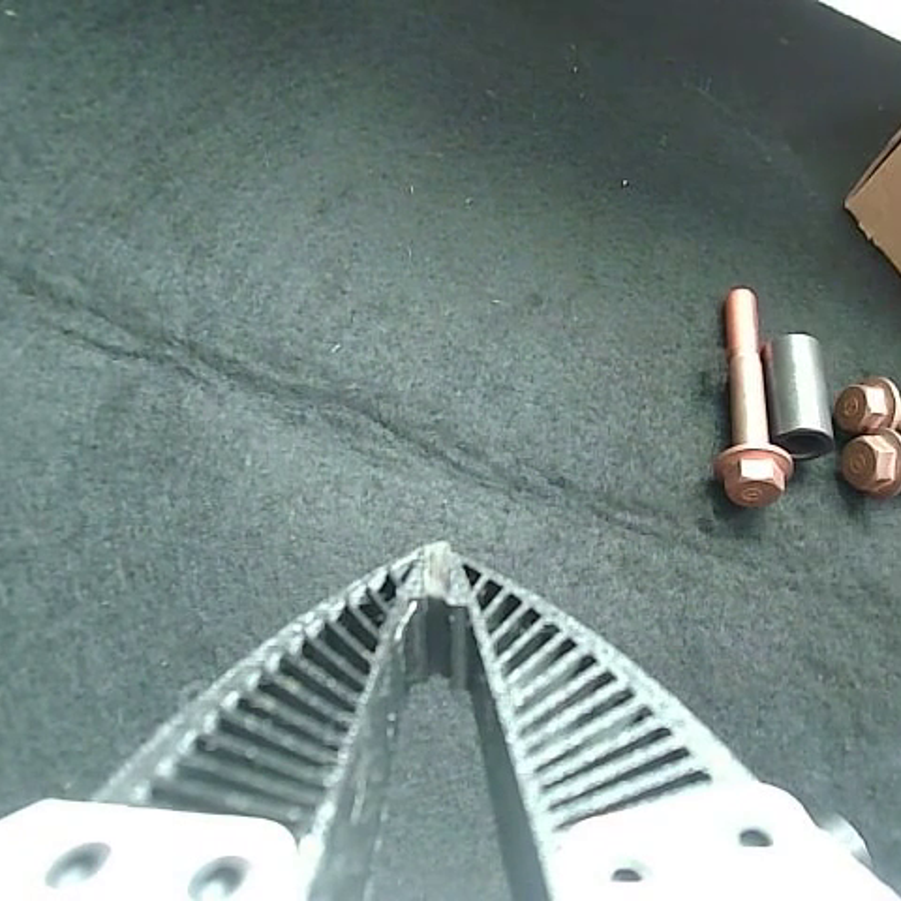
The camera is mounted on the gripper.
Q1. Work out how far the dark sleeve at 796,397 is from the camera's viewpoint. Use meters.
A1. About 0.236 meters.

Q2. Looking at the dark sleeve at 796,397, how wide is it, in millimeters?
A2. About 17 millimeters.

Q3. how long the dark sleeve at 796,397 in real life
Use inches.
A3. About 1.5 inches.

